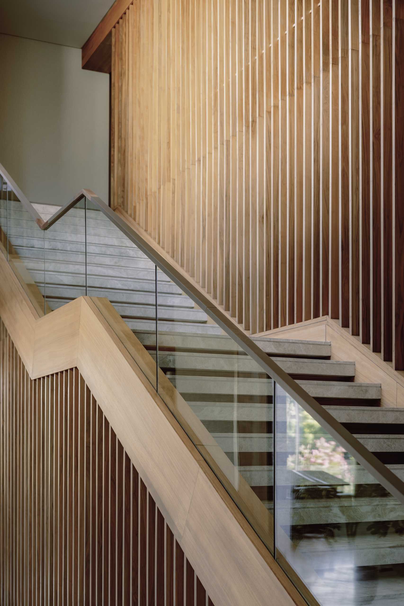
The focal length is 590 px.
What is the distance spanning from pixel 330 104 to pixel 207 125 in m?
1.62

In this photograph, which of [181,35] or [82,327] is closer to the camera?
[82,327]

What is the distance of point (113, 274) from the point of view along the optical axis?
312 cm

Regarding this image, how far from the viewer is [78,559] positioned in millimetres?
3059

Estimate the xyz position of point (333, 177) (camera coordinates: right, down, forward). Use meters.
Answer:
(0.85, -0.81, 3.86)

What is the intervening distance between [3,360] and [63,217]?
4.82 ft

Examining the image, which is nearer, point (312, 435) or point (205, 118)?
point (312, 435)

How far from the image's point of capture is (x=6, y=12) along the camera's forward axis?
7648 mm

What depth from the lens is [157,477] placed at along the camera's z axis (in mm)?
2434

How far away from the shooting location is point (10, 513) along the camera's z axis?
13.9 ft

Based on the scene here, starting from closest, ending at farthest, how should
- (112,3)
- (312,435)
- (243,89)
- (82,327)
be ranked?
1. (312,435)
2. (82,327)
3. (243,89)
4. (112,3)

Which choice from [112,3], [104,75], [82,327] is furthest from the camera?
[104,75]

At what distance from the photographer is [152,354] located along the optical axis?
2.64 metres

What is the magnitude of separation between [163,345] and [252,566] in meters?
1.00

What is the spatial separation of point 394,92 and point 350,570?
279 centimetres

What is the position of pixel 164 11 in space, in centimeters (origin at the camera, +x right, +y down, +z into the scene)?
(-38, -298, 608)

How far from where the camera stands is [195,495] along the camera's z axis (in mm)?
2154

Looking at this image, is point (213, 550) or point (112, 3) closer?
point (213, 550)

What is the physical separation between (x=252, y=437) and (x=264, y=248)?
2.69 metres

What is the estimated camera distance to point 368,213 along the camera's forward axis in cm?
362

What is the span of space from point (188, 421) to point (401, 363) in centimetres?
162

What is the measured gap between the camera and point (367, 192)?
3.63m

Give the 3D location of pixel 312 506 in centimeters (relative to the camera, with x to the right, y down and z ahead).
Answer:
(30, 56, 163)
